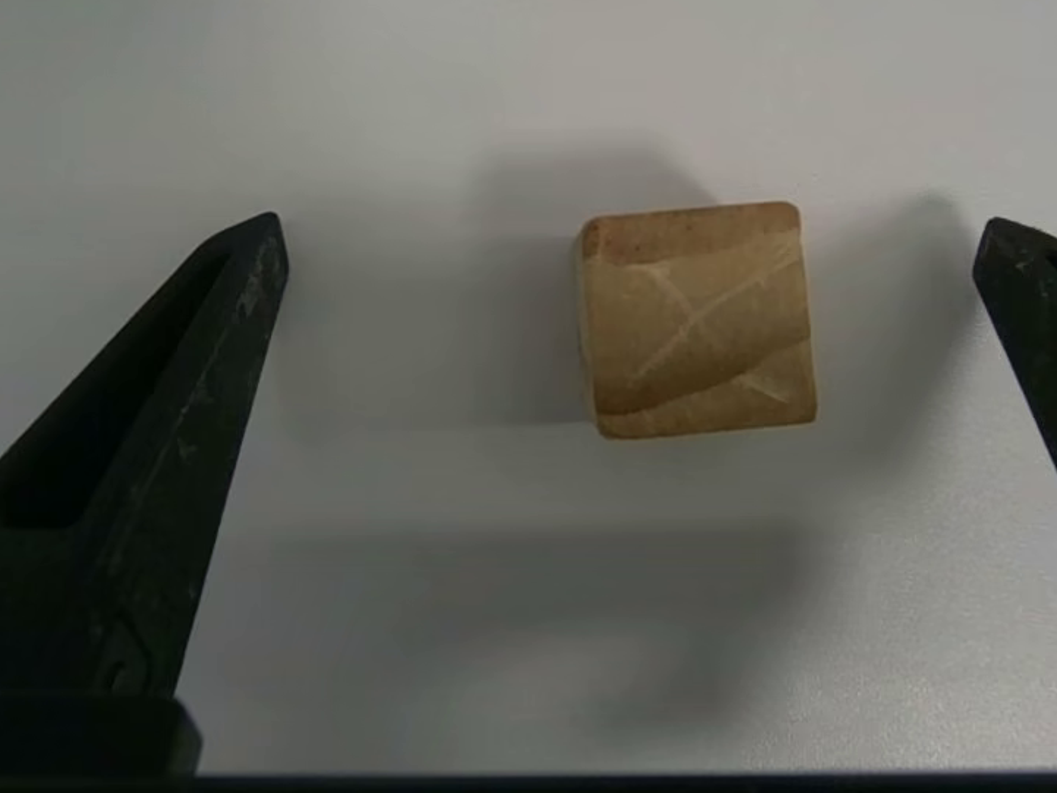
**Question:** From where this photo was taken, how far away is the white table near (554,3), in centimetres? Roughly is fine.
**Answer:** Around 14 cm.

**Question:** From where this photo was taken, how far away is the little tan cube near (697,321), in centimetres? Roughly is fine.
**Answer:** Around 11 cm.

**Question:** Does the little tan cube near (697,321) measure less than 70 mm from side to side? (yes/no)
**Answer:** Yes.

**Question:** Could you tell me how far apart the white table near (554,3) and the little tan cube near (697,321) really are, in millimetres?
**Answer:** Around 58 mm.

